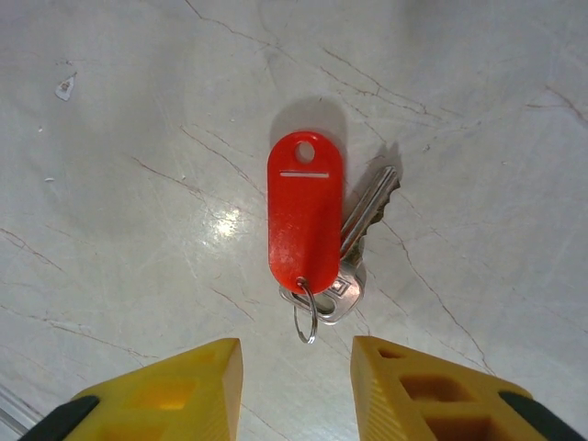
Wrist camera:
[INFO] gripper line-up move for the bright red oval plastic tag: 3 mm right / 36 mm up.
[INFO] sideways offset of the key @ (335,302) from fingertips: 13 mm right.
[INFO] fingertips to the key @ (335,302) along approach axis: 23 mm.
